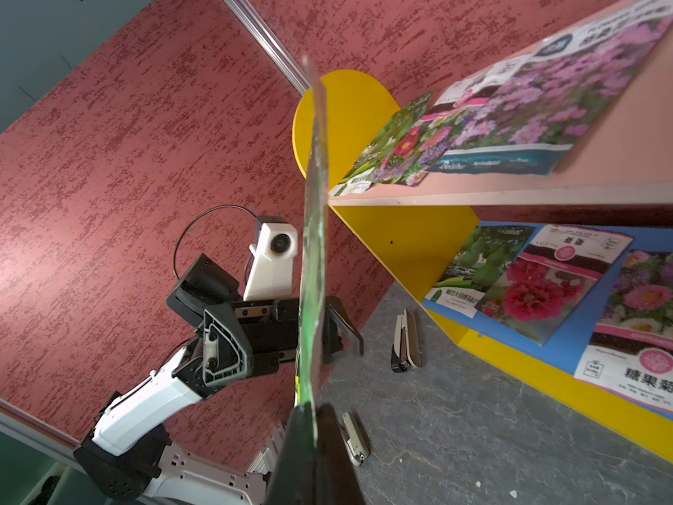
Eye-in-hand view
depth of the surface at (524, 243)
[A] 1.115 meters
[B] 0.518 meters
[B]
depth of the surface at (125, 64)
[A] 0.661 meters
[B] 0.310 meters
[A]
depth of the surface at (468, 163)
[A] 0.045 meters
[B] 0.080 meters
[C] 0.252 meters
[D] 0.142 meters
[C]
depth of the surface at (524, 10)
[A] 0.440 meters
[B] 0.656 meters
[A]
